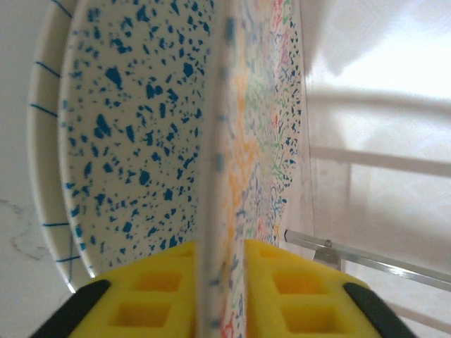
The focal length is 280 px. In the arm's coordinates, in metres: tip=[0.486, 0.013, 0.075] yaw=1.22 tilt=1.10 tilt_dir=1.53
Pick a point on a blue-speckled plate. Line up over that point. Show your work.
Blue-speckled plate: pixel (134, 141)
Where the gripper would land: (130, 224)
Offset right in the picture ≈ 0.005 m
Offset up in the picture ≈ 0.035 m
Picture right, in the arm's axes = (cos(yaw), sin(yaw)) = (cos(1.22), sin(1.22)) = (0.344, 0.939)
Picture up, in the arm's axes = (-sin(yaw), cos(yaw)) = (-0.939, 0.344)
Move = offset right × picture right + offset up × picture up = 0.005 × (0.344, 0.939) + 0.035 × (-0.939, 0.344) = (-0.031, 0.017) m
Goal = tip + move = (0.486, 0.013) + (-0.031, 0.017) = (0.455, 0.030) m
Length of the move = √((-0.031)² + 0.017²) = 0.035 m
Lined up already (within 0.02 m)? 0.035 ≥ 0.02, so no
